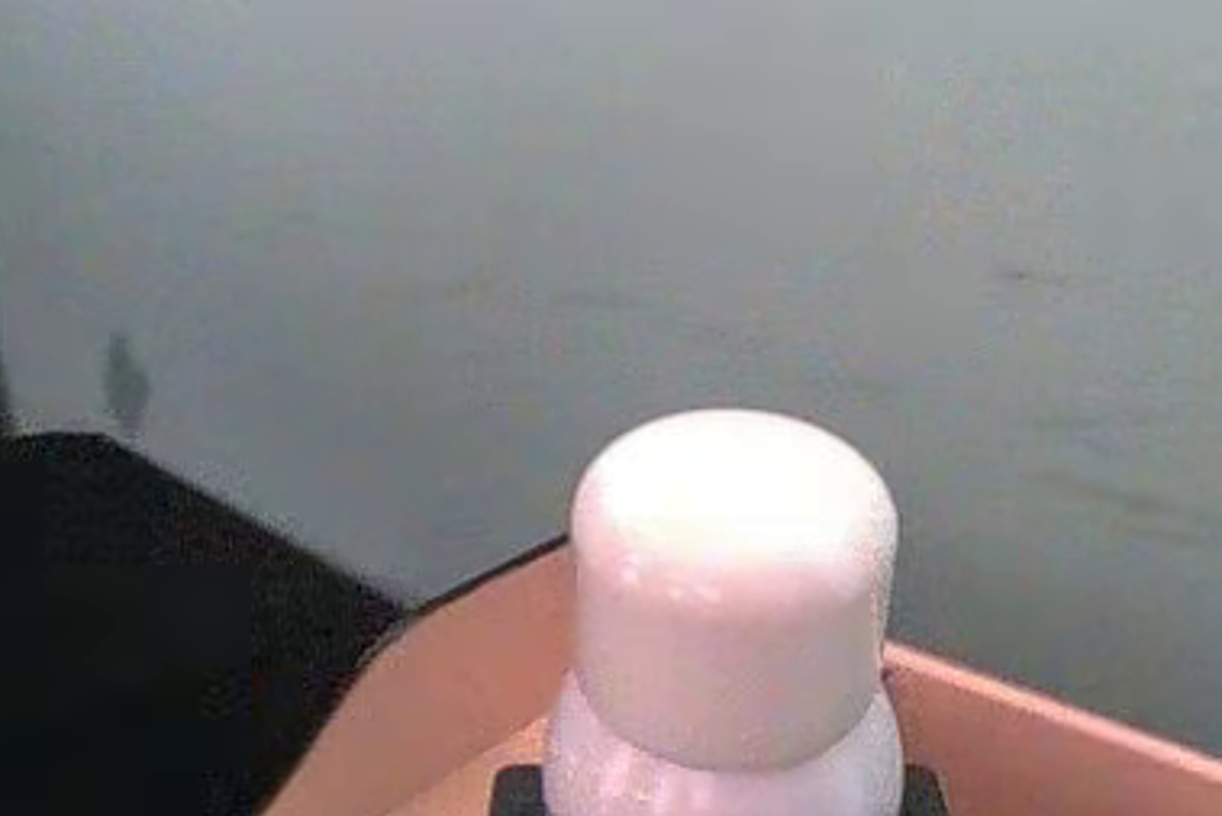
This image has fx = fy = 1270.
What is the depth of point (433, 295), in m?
0.562
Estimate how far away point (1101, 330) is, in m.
0.352
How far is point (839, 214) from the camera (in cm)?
40.3
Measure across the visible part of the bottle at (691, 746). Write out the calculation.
Physical span ≈ 3.7 cm
Edge pixels: (548, 750), (896, 741)
Apparent span = √((896 − 548)² + (750 − 741)²) = 348 px
